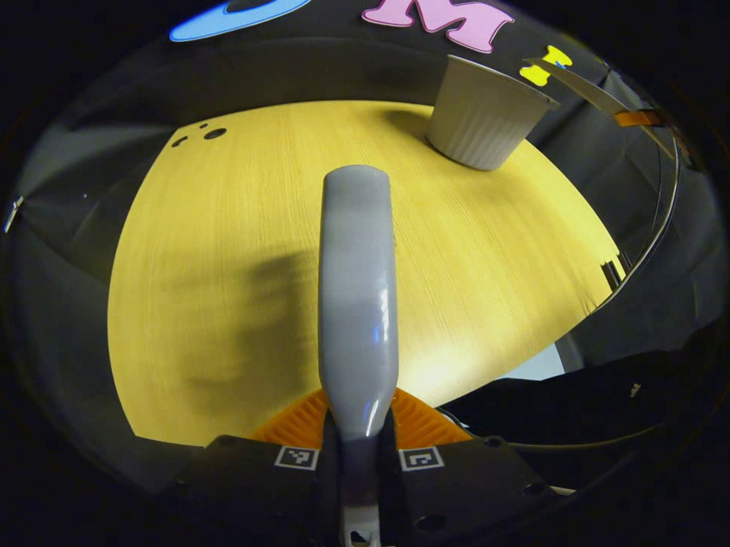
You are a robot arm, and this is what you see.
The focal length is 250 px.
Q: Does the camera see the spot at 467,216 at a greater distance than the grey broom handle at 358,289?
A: Yes
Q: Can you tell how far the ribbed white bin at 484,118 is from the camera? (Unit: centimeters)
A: 29.8
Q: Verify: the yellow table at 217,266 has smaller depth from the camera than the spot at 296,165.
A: Yes
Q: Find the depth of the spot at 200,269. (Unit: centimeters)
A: 24.2
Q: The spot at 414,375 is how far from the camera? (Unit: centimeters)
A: 22.7
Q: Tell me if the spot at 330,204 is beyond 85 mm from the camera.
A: Yes
